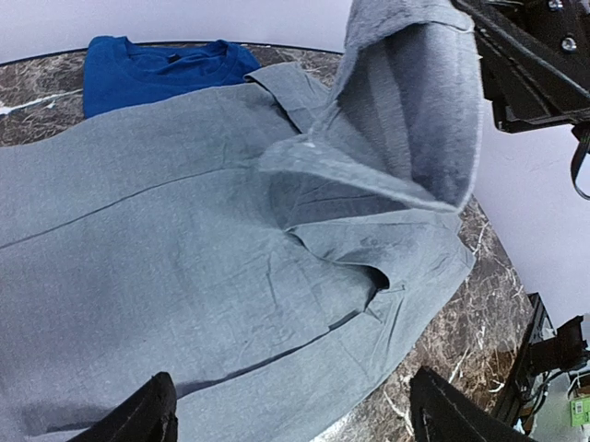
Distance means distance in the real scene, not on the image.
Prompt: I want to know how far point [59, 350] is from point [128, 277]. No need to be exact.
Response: 8 cm

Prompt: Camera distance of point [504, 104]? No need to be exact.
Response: 14 cm

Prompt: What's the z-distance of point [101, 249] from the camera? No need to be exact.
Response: 23 cm

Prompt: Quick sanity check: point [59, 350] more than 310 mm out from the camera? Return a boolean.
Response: False

